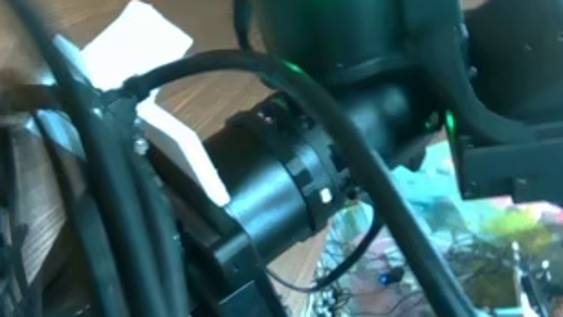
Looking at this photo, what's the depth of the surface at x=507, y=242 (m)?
2.480 m.
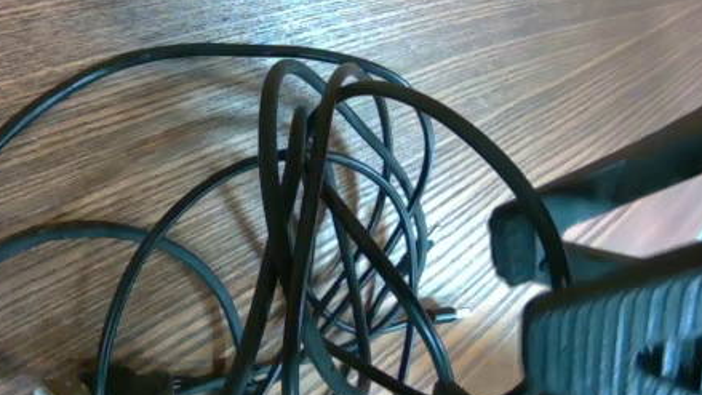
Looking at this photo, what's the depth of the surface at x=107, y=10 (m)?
0.131 m.
